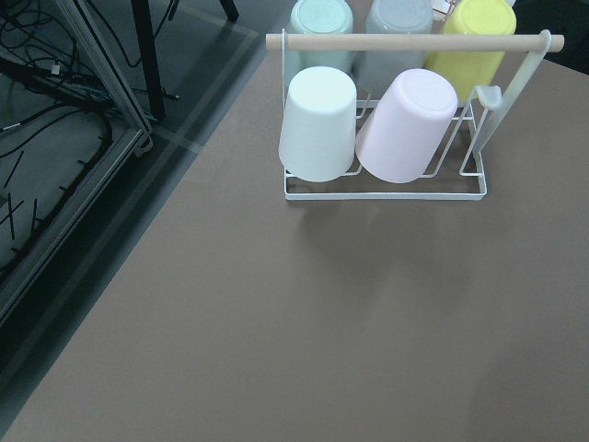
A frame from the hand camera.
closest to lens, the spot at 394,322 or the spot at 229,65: The spot at 394,322
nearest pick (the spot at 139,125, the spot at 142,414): The spot at 142,414
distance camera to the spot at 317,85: 35 centimeters
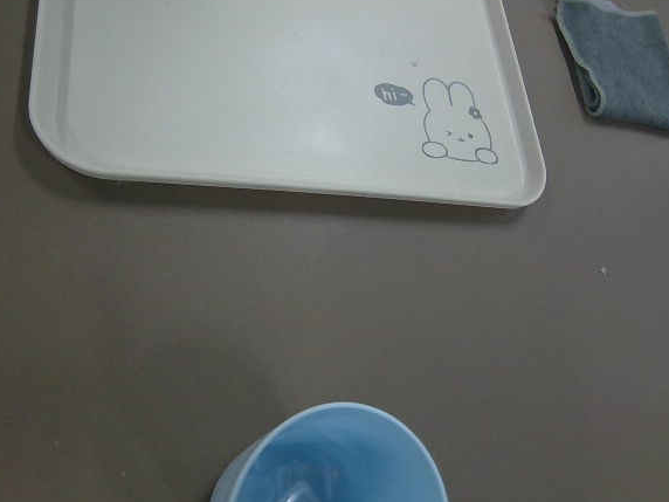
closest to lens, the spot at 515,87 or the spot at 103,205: The spot at 103,205
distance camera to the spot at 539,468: 30 centimeters
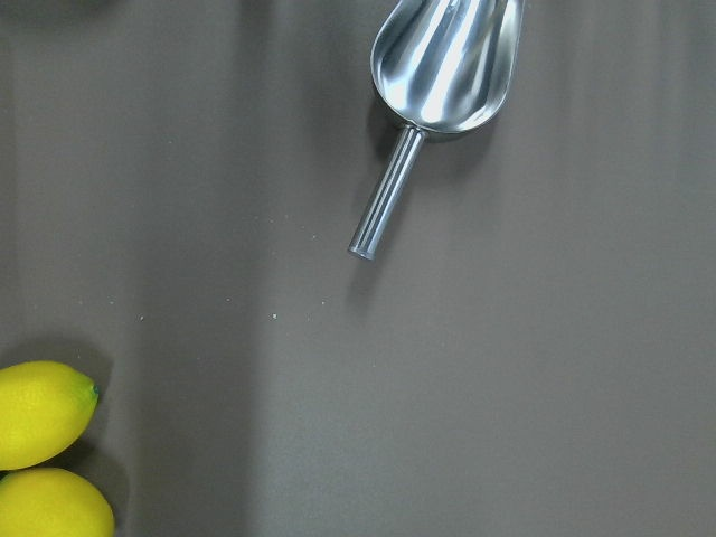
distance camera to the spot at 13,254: 38 centimeters
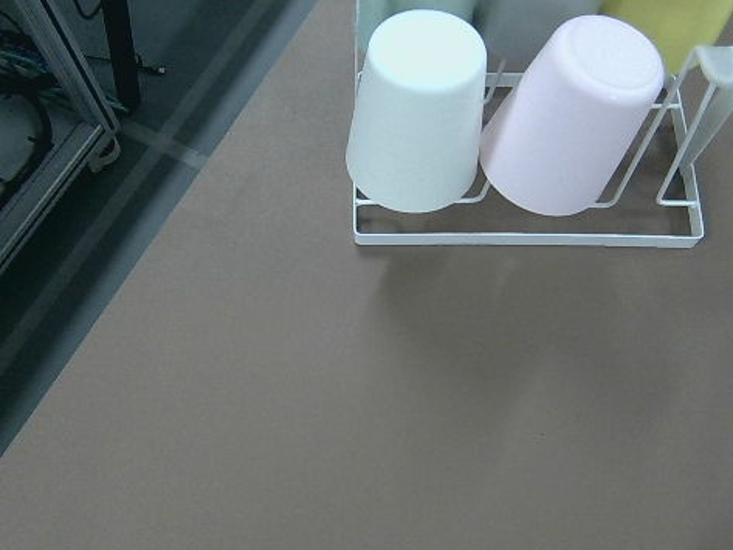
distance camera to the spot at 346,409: 44 centimeters
